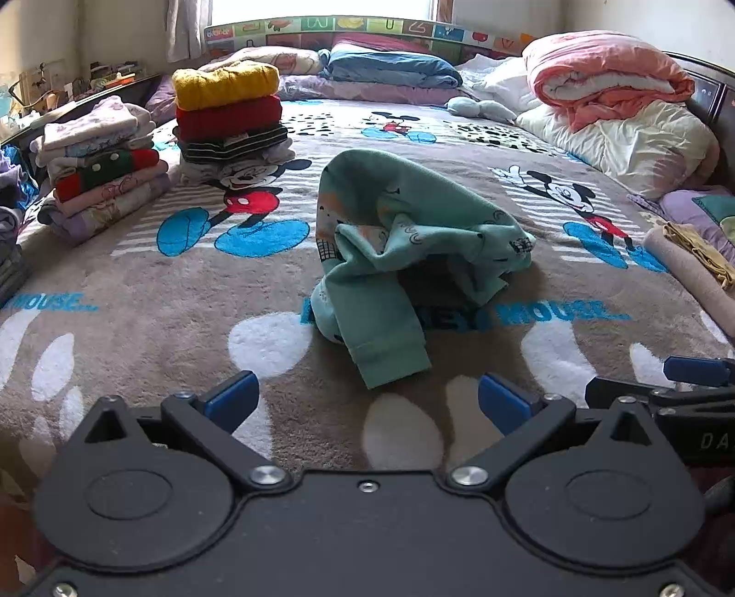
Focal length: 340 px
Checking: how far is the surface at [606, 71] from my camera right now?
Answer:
26.7 inches
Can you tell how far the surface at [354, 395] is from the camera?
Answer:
9.7 inches
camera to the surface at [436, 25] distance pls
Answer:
52.8 inches
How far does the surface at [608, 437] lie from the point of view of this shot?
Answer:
2.5 inches
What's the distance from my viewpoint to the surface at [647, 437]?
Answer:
2.4 inches
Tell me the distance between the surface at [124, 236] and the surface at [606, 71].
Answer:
49.2 inches
